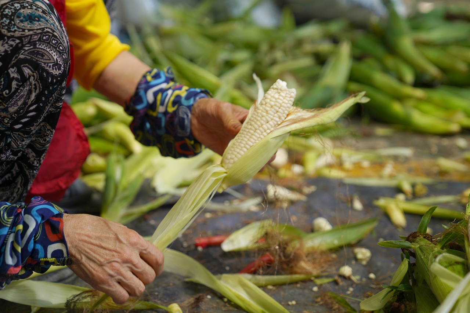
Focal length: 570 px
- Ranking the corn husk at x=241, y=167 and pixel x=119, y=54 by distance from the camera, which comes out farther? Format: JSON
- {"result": "pixel x=119, y=54"}
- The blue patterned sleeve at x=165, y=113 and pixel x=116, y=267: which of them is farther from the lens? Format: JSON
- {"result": "blue patterned sleeve at x=165, y=113"}
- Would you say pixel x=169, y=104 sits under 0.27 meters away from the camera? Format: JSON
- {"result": false}
